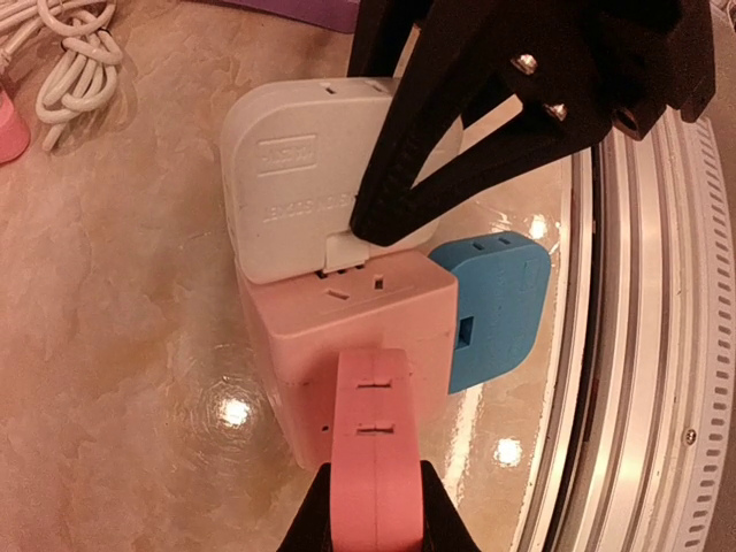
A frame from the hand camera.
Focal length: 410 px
The depth of the point at (x=248, y=474) is 17 centimetres.
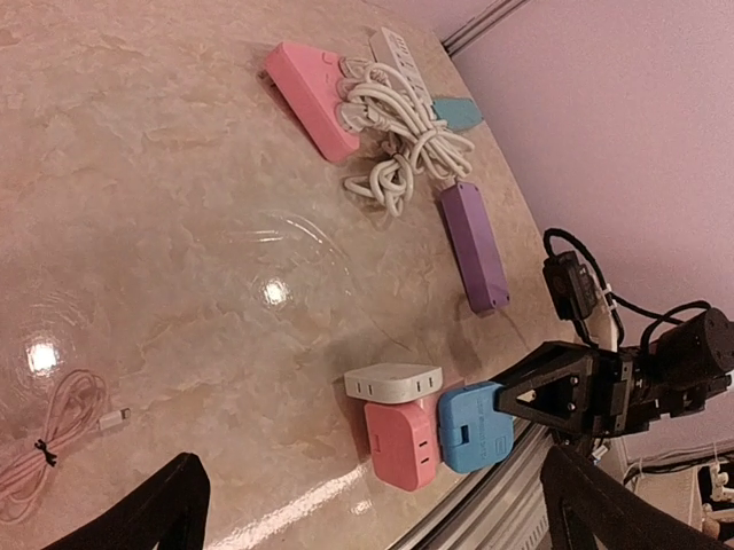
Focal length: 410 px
The depth of the point at (x=340, y=261) is 37 centimetres.
